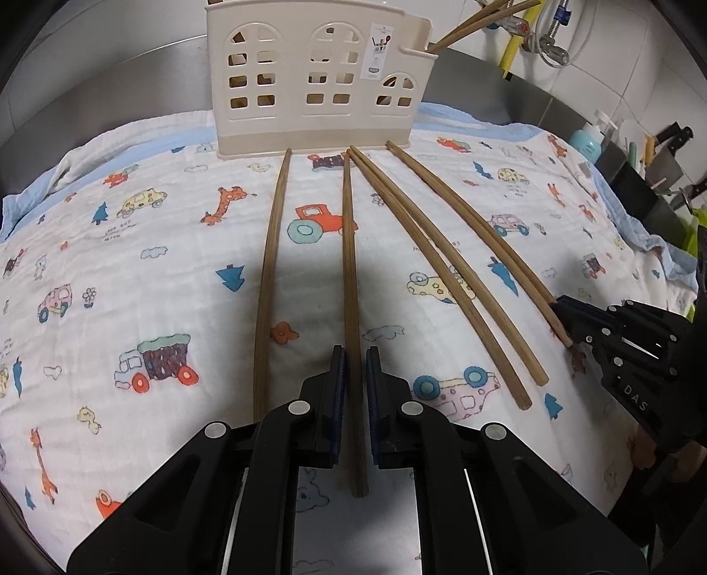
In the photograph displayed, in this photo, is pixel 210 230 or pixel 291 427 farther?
pixel 210 230

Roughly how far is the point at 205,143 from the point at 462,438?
0.990ft

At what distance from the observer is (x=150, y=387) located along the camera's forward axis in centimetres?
9.9

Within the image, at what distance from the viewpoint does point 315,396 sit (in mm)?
88

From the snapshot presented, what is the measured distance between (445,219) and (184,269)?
183 millimetres

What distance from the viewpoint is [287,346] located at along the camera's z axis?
0.126 metres

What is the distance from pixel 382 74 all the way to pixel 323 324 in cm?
20.2

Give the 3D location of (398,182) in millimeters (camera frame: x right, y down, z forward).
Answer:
(35, -85, 212)

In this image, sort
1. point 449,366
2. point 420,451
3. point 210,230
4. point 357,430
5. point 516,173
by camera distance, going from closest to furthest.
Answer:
1. point 420,451
2. point 357,430
3. point 449,366
4. point 210,230
5. point 516,173

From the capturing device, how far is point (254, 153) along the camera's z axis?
0.679 feet

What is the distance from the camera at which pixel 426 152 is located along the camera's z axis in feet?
0.842

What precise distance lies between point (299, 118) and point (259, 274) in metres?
0.141

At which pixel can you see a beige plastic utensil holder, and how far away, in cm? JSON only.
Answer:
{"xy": [309, 75], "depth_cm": 16.1}

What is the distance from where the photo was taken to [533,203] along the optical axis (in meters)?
0.247

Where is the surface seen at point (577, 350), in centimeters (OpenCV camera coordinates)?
(16.6, 4.9, 15.1)

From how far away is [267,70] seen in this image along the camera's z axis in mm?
147

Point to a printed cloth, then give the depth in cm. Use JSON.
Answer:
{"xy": [132, 247], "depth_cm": 13.8}

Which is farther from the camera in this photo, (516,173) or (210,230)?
(516,173)

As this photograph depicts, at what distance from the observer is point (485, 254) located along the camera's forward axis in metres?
0.182
